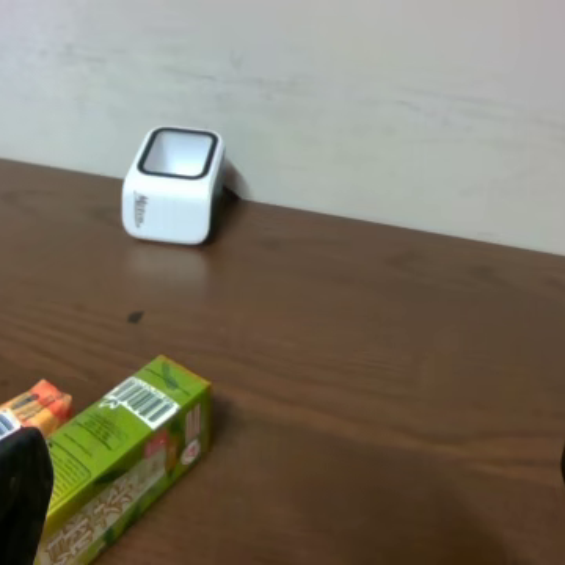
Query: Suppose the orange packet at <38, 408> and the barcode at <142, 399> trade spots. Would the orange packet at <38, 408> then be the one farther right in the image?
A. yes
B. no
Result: A. yes
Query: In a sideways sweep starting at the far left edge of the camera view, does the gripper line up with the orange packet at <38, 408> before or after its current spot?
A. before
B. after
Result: A. before
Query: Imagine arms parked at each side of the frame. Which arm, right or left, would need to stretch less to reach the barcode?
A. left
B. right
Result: A. left
